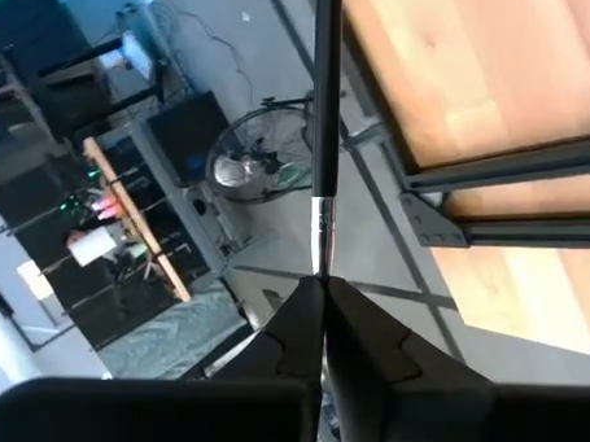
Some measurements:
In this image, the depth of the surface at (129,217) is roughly 2749 millimetres.
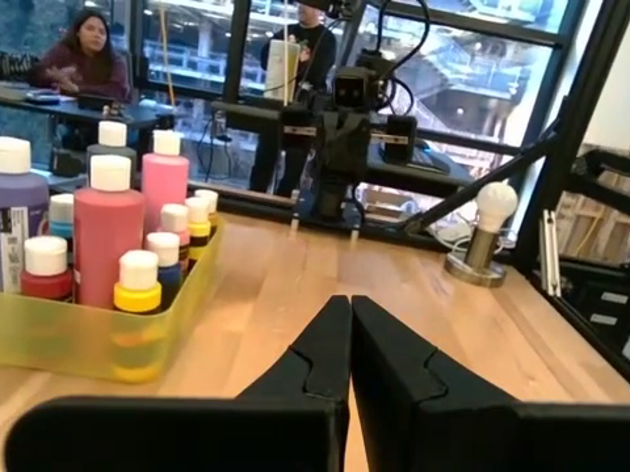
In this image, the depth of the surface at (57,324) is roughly 297 millimetres.
